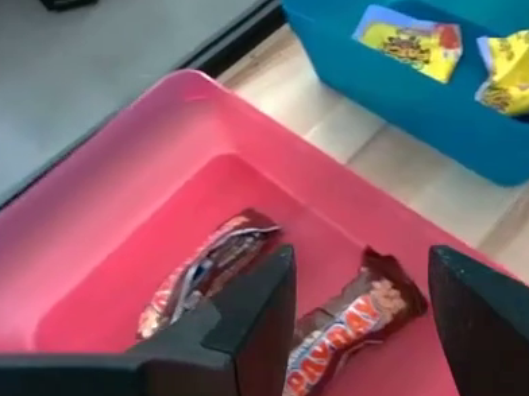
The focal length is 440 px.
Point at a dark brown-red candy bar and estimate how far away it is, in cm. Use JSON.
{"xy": [221, 257], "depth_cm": 23.4}
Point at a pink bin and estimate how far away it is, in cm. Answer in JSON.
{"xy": [42, 286], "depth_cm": 25.9}
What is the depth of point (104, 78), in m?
1.701
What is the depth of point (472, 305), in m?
0.081
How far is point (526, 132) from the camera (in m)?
0.195
